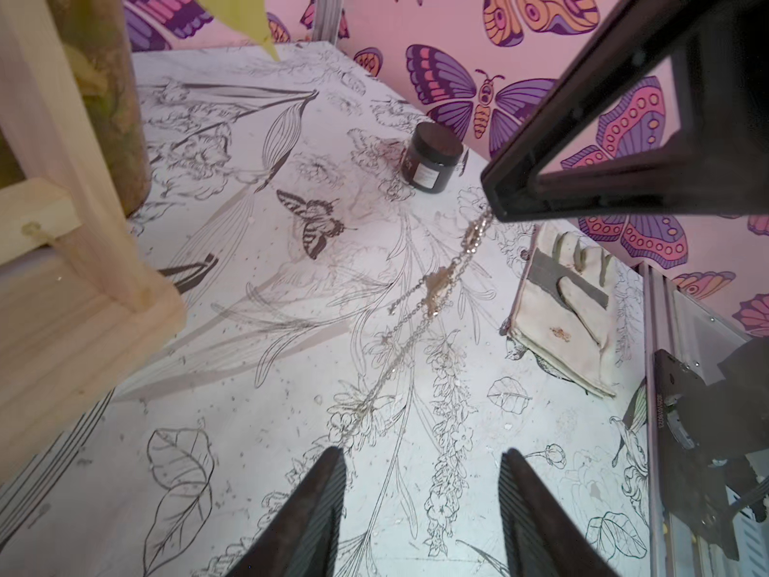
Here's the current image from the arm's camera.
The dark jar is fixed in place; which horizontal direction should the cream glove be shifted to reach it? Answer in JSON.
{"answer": "left"}

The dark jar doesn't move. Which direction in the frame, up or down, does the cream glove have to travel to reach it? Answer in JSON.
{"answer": "up"}

